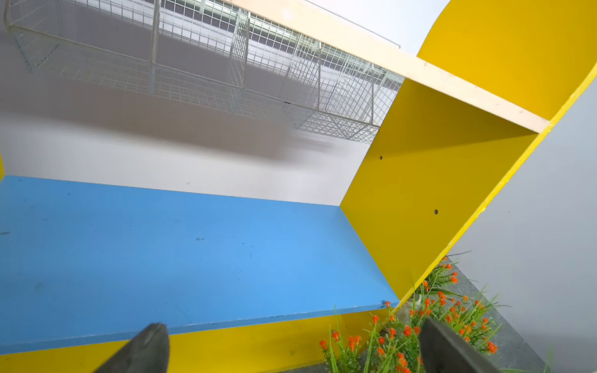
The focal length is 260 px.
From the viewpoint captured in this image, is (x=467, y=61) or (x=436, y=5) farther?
(x=436, y=5)

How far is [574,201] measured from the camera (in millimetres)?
631

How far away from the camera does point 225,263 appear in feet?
1.049

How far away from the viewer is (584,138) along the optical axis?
0.632m

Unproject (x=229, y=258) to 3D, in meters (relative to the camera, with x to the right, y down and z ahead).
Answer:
(-0.088, 0.085, 0.329)

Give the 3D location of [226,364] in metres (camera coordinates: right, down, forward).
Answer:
(-0.100, 0.230, 0.358)

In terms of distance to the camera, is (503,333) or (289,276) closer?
(289,276)

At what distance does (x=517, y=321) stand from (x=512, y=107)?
69.8 cm

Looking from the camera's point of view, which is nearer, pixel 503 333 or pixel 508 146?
pixel 508 146

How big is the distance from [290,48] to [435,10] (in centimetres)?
30.7

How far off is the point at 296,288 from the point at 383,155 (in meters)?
0.242

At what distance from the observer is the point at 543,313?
640 millimetres

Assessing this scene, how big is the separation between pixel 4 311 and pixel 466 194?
18.01 inches

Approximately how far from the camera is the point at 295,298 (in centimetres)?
31.8

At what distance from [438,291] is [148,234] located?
43.9 cm

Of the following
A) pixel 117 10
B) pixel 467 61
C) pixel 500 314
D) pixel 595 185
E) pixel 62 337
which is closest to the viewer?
pixel 62 337

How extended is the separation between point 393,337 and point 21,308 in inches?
13.45

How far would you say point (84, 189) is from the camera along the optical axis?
328mm

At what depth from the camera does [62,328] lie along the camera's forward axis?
21.1 cm

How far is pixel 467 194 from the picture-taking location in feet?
1.033

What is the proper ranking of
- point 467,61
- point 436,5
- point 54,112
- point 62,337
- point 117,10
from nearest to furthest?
point 62,337, point 467,61, point 117,10, point 54,112, point 436,5

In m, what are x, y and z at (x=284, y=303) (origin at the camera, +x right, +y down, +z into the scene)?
(-0.017, 0.128, 0.308)

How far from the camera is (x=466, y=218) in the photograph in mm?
313
